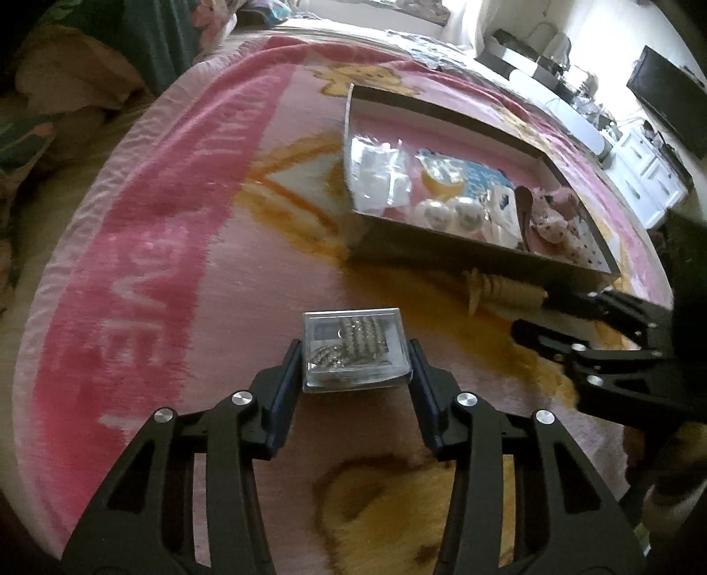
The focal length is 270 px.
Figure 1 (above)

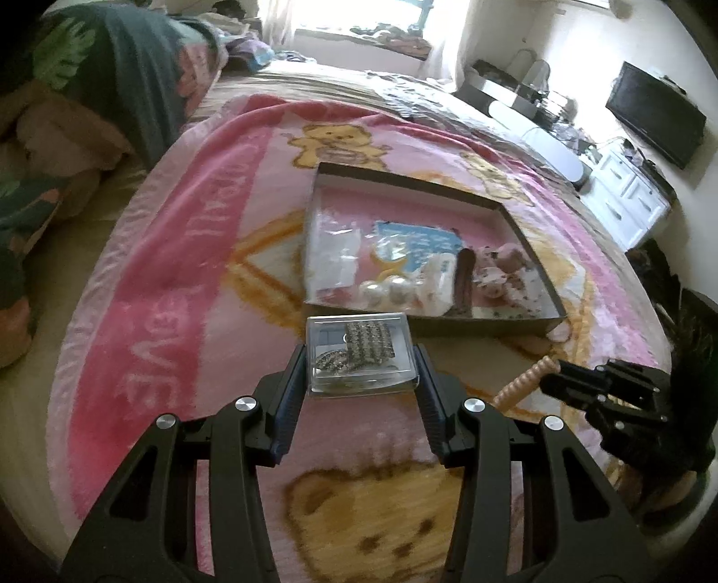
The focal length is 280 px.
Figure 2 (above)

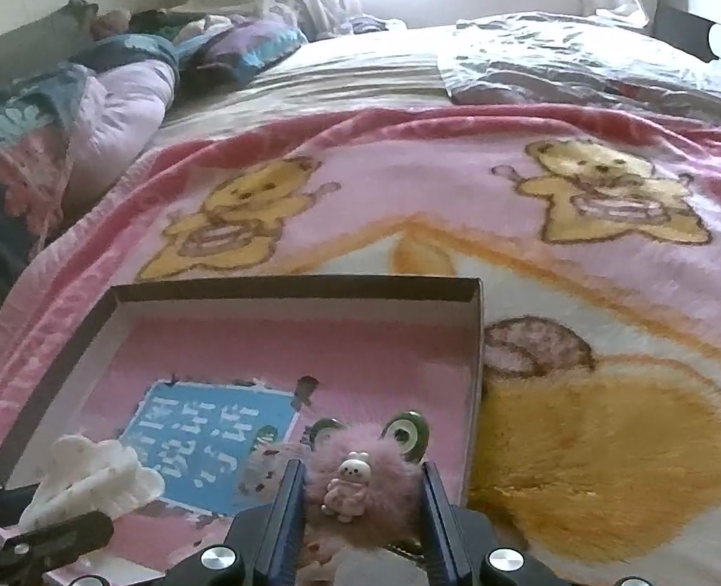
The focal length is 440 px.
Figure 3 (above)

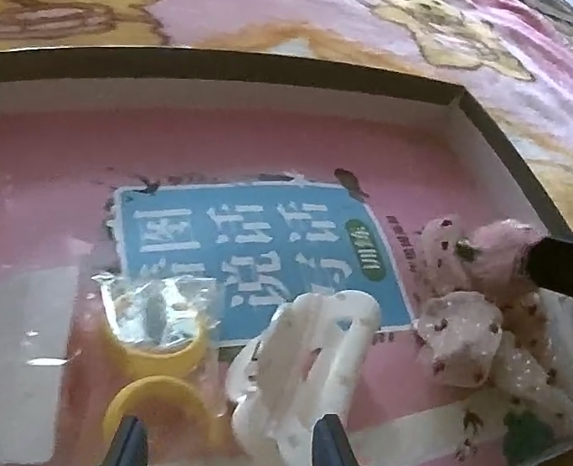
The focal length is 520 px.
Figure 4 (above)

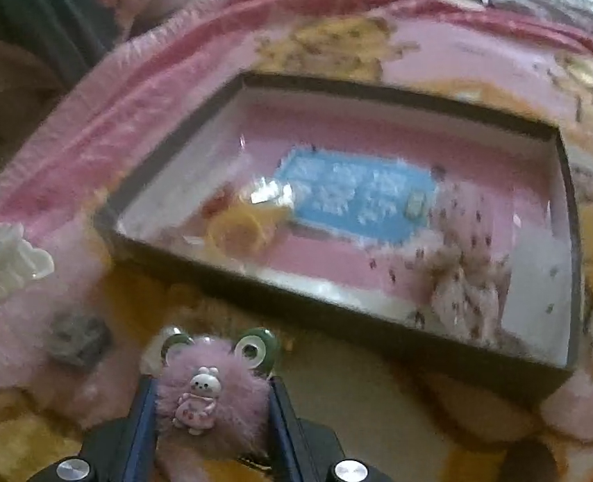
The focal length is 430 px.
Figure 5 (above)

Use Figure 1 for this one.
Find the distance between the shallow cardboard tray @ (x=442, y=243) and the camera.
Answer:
roughly 14.8 cm
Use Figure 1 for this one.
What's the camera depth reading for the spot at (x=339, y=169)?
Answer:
roughly 21.6 cm
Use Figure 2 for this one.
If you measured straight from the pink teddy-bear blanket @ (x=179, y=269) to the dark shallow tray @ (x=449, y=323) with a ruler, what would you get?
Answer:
roughly 25.7 cm
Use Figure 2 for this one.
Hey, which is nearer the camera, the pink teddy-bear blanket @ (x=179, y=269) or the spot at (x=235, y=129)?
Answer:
the pink teddy-bear blanket @ (x=179, y=269)
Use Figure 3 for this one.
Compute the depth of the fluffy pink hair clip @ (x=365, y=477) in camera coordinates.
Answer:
roughly 11.4 cm
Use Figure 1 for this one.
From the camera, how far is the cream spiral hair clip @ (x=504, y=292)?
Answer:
roughly 16.4 cm
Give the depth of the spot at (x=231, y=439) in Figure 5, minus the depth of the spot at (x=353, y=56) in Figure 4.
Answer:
-27.8 cm
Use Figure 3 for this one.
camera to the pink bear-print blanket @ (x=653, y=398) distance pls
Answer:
roughly 20.3 cm
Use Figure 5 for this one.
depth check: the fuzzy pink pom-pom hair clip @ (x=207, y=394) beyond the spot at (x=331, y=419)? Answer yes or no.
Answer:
no
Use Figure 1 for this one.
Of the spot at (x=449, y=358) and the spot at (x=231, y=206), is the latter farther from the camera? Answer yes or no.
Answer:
yes
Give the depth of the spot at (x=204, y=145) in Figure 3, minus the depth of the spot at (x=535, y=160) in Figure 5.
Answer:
27.7 cm
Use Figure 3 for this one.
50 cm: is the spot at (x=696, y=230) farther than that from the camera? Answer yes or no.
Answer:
no
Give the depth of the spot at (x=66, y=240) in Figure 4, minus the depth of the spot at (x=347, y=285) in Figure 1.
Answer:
4.0 cm
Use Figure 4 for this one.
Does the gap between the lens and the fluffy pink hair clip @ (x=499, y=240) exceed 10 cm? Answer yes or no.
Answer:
yes
